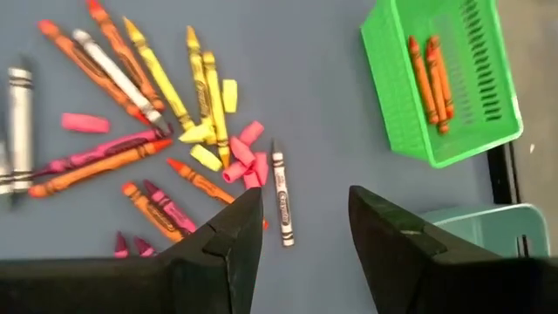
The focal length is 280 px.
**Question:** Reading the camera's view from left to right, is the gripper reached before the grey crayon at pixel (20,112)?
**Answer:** no

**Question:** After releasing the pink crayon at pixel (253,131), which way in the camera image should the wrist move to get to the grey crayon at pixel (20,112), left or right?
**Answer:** left

